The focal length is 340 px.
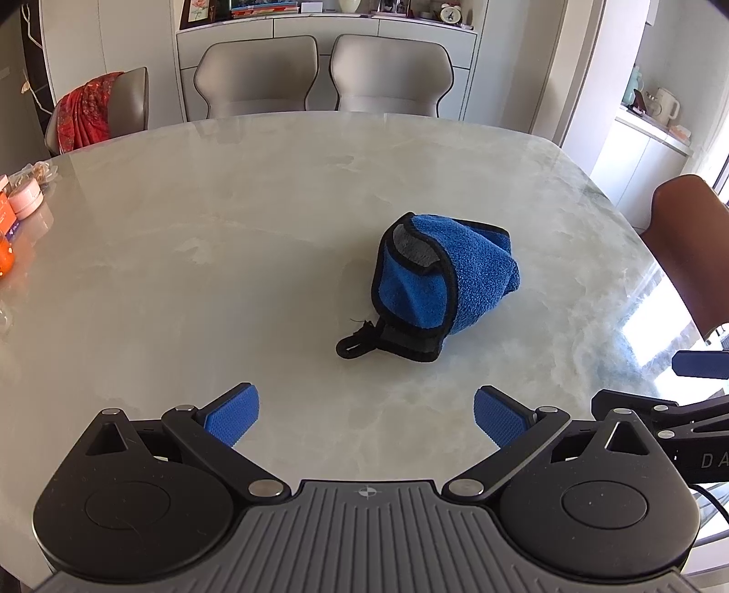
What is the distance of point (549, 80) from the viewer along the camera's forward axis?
3.821ft

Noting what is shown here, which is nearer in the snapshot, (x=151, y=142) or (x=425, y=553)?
(x=425, y=553)

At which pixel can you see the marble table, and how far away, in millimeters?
(228, 228), 398 millimeters

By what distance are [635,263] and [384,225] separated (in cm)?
43.7

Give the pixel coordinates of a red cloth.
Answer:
[89, 111]

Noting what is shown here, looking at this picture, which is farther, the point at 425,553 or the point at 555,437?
the point at 555,437

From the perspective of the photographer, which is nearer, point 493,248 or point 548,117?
point 493,248

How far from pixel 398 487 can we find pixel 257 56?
1342mm

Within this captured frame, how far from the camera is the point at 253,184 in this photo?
1.518 feet

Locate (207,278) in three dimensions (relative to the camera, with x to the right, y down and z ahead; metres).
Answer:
(-0.175, -0.033, 0.345)

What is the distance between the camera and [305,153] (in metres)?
0.53

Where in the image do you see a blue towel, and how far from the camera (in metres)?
[444, 283], 0.277 metres

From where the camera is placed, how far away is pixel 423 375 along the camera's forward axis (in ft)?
0.98

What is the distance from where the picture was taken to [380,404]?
27.7cm

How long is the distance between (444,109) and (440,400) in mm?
1482

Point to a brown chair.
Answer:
(692, 246)

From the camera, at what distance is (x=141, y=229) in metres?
0.39

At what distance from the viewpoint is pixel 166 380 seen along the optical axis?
0.27 m

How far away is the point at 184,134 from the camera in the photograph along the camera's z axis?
1.931ft

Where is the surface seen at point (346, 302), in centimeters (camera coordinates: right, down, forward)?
(-1.9, -0.6, 34.1)

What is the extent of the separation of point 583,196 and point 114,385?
2.618 feet
